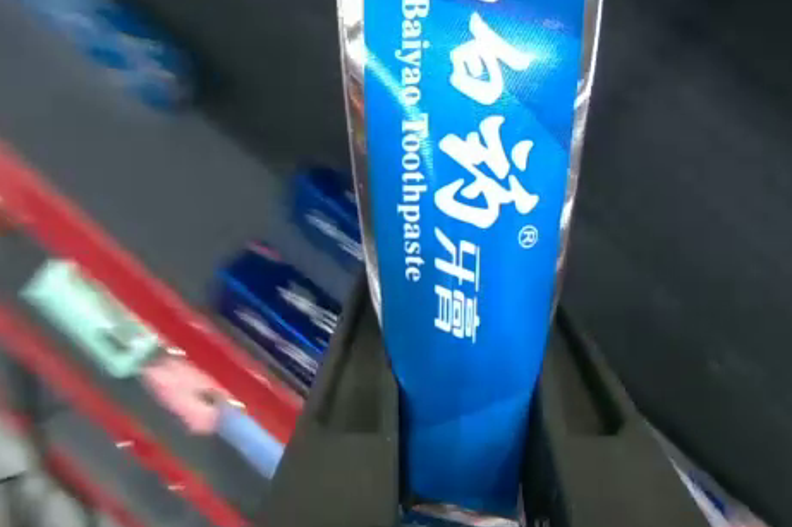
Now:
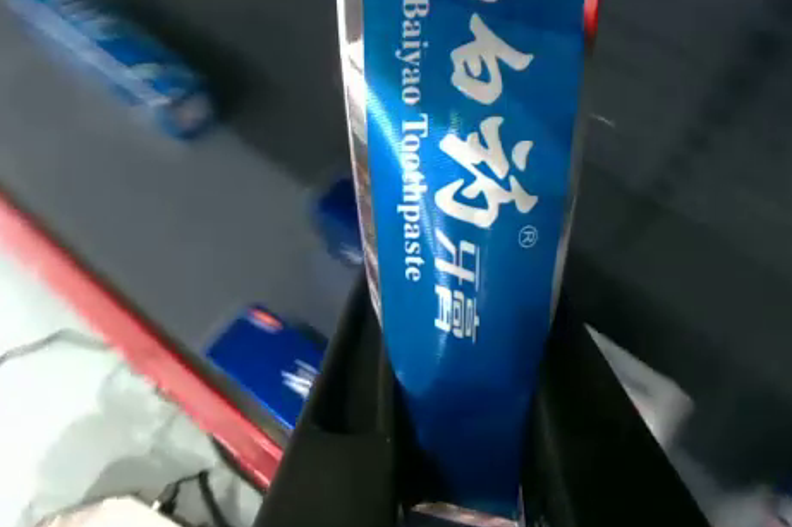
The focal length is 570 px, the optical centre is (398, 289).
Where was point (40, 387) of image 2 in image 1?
out of view
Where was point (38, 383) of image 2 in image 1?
out of view
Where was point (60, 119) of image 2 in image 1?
[23, 65]
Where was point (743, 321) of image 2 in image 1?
[568, 304]
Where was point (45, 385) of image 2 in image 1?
out of view
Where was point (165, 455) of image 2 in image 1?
out of view
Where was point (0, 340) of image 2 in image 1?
out of view
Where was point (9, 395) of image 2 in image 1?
out of view
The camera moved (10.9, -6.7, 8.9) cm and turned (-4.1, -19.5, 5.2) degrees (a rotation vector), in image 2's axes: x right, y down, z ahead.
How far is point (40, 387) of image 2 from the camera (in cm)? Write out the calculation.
Same point in image 1: out of view, so can't triangulate
Depth ≈ 134.1 cm
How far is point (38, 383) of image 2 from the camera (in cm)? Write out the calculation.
Same point in image 1: out of view, so can't triangulate
Depth ≈ 134.5 cm
